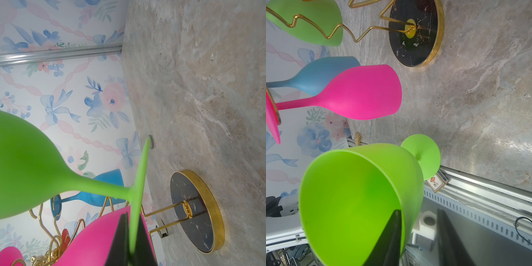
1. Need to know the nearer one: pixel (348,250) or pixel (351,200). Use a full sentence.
Weighing pixel (348,250) against pixel (351,200) for camera distance, the nearer is pixel (348,250).
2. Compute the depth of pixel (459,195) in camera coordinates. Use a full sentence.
Pixel (459,195) is at a depth of 0.404 m.
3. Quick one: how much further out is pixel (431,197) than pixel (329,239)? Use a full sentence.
From the viewpoint, pixel (431,197) is farther than pixel (329,239) by approximately 0.368 m.
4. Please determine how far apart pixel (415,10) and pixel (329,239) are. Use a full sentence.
The actual distance between pixel (415,10) and pixel (329,239) is close to 0.391 m.
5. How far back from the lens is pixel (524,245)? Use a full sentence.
The estimated depth of pixel (524,245) from the camera is 0.307 m.
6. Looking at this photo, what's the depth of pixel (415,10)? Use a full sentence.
Measured from the camera, pixel (415,10) is 0.320 m away.
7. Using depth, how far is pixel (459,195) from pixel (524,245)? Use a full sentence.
A string stretched from pixel (459,195) to pixel (524,245) would measure 0.170 m.
